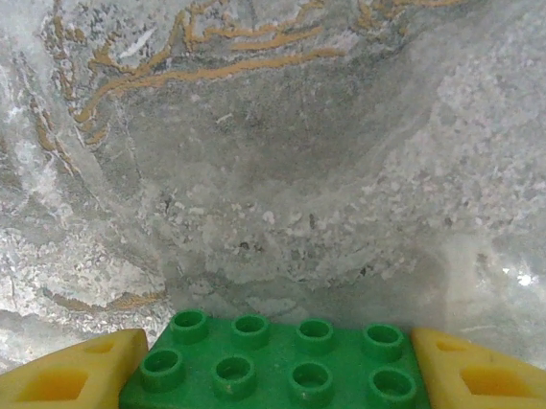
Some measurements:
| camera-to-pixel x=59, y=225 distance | 10.3 cm |
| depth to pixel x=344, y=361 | 8.5 cm |
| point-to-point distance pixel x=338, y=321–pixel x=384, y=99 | 5.6 cm |
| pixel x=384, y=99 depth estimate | 8.1 cm |
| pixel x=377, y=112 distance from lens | 8.2 cm |
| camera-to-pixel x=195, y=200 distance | 9.4 cm |
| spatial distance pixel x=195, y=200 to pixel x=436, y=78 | 6.1 cm |
